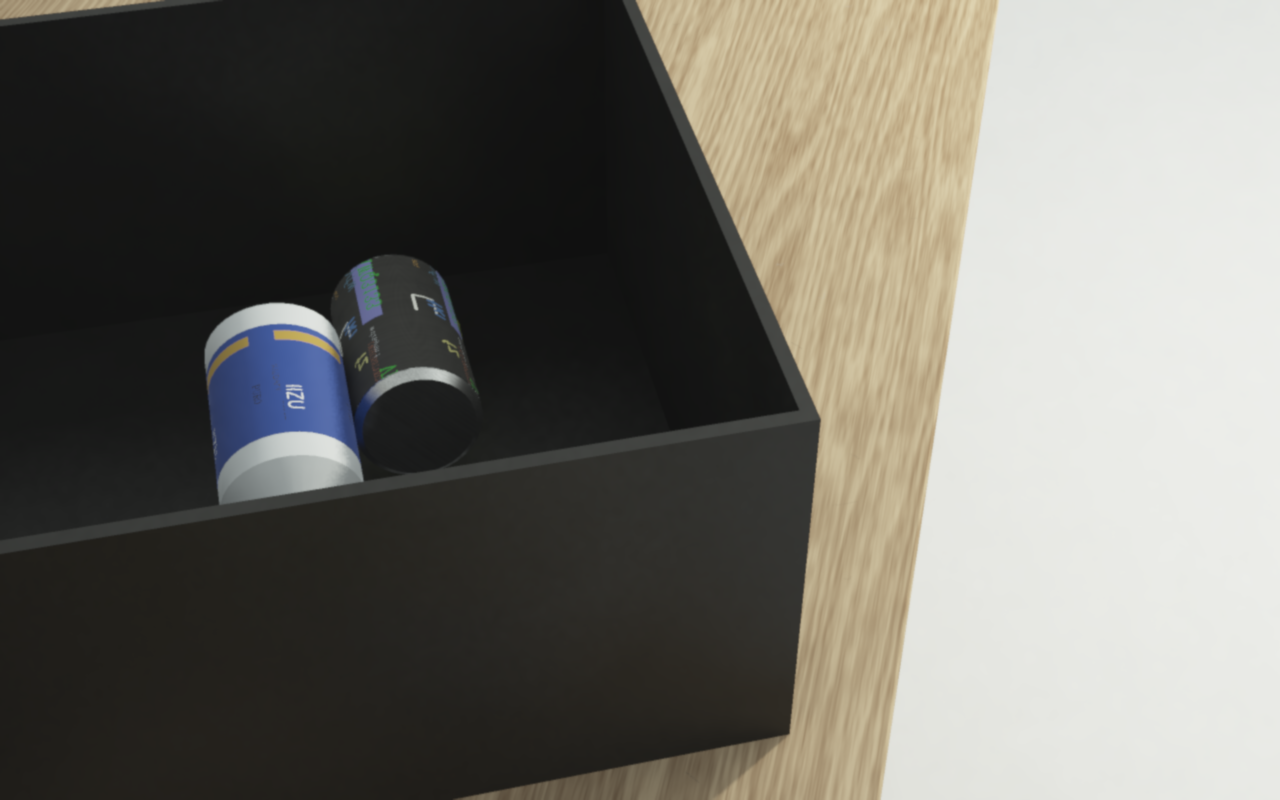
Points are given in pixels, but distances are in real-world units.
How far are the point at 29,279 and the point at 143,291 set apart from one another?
67mm

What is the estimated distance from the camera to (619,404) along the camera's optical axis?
3.509 feet

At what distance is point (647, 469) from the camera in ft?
2.444

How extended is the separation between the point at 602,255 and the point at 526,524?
0.447 m

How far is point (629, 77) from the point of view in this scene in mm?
1006

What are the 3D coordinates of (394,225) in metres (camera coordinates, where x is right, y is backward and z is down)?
(-0.153, -1.120, -0.109)

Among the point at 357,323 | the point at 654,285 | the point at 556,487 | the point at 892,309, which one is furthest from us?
the point at 892,309

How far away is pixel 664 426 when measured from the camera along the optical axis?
105.6 centimetres

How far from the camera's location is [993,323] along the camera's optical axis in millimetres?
2314

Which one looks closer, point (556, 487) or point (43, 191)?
point (556, 487)

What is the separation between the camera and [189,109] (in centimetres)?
103.1

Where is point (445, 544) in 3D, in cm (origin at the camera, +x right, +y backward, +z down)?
(-8.1, -74.7, 6.0)

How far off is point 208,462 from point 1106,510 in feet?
4.295

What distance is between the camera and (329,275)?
3.722 ft

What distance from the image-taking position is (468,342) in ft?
3.641

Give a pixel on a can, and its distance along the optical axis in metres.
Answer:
(405, 366), 0.893 metres

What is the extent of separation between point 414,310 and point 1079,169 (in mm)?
1805
